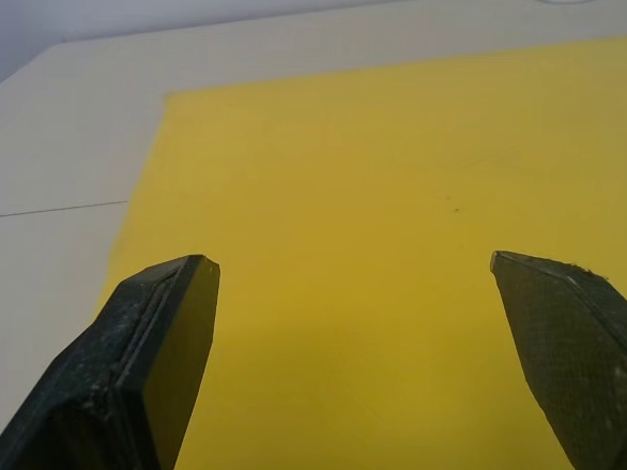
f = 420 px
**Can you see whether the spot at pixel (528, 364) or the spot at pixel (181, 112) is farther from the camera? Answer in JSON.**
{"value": "spot at pixel (181, 112)"}

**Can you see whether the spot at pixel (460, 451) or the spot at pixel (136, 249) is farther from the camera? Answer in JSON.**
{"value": "spot at pixel (136, 249)"}

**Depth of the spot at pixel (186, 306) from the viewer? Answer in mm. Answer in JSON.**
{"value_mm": 75}

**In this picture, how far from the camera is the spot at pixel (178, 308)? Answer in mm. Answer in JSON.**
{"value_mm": 71}

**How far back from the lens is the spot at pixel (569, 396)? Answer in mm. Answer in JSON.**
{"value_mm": 71}

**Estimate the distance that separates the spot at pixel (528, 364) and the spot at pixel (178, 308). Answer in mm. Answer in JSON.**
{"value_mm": 69}

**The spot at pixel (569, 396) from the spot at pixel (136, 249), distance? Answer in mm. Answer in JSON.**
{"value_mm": 174}

